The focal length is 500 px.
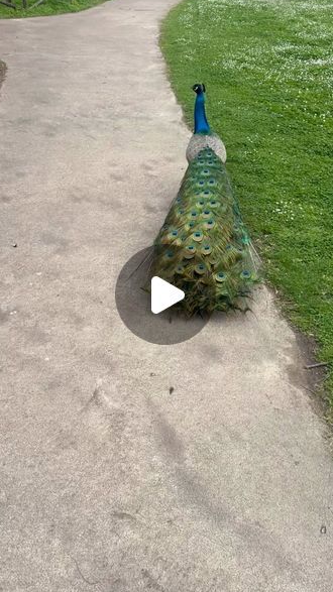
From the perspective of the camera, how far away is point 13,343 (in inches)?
180

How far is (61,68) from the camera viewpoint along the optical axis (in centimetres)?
1277

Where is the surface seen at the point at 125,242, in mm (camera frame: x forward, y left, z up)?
(6052, 494, 647)

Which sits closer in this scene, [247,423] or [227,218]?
[247,423]

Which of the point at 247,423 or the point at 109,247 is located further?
the point at 109,247

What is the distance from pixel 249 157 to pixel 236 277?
13.9 ft

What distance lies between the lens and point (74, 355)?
4477mm

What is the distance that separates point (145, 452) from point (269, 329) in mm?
1827

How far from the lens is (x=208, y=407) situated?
403cm

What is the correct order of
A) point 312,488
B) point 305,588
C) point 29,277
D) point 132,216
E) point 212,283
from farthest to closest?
point 132,216 → point 29,277 → point 212,283 → point 312,488 → point 305,588

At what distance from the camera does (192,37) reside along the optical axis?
1578 cm

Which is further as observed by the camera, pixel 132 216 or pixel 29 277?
pixel 132 216

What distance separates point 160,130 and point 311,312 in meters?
5.67

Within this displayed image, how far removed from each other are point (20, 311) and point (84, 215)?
2.07 m

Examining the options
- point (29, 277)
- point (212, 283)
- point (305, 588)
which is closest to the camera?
point (305, 588)

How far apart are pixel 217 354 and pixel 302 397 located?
2.69 feet

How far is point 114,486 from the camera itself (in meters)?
3.45

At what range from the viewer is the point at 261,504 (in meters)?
3.37

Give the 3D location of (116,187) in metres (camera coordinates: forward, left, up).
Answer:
(7.32, 0.73, 1.60)

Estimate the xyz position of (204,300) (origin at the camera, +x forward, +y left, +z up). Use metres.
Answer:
(4.53, -0.34, -0.04)

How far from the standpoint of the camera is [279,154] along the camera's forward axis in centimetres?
832

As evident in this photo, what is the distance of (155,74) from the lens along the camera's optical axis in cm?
1273

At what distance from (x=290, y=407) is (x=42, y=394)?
6.61 ft
